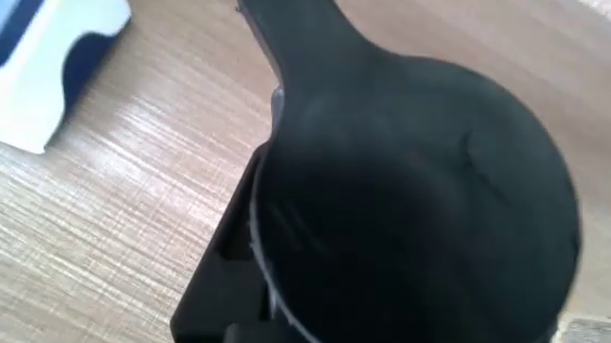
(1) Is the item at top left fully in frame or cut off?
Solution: It is cut off by the edge of the photo.
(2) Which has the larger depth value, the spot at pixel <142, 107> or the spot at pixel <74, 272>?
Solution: the spot at pixel <142, 107>
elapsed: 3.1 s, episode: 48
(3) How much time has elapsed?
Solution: 3.1 s
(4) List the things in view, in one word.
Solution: Objects
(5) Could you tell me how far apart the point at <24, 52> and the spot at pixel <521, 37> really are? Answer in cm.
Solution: 38.3 centimeters
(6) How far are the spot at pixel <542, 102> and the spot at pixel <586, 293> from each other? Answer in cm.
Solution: 16.2 centimeters
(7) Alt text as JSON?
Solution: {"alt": "A rounded black object close to the camera above a wood-grain surface, with part of a blue and white item at the top left"}
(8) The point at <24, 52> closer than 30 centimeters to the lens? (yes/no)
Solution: yes
